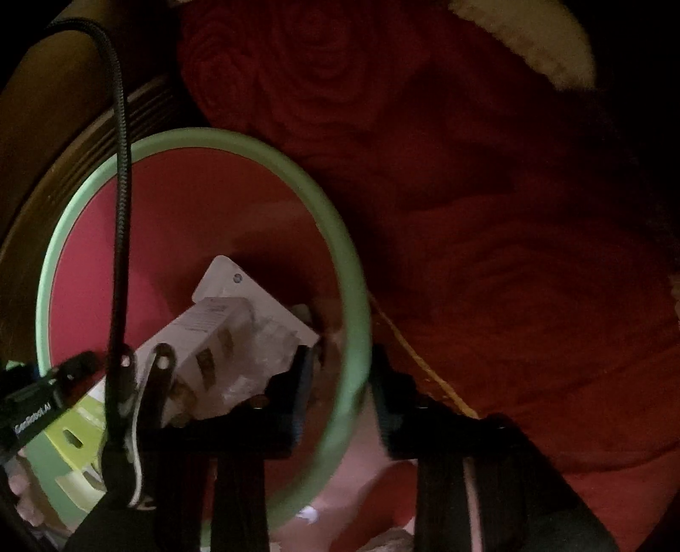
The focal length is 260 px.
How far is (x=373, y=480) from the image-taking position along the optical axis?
0.959 ft

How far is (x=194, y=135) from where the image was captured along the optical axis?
0.136 m

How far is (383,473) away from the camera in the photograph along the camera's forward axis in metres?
0.296

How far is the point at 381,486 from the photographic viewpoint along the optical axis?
0.289 meters

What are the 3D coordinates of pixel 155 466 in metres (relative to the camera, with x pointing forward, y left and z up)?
(0.046, 0.051, -0.051)

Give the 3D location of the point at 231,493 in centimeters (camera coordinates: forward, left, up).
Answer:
(4.4, 2.6, -5.1)

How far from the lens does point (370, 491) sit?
28.7 cm

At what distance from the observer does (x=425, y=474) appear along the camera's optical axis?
53 millimetres

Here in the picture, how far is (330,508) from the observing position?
0.905 feet

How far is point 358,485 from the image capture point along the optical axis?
0.950 ft

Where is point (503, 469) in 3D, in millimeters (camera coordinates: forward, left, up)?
(49, -47, -53)

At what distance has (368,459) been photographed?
0.300m
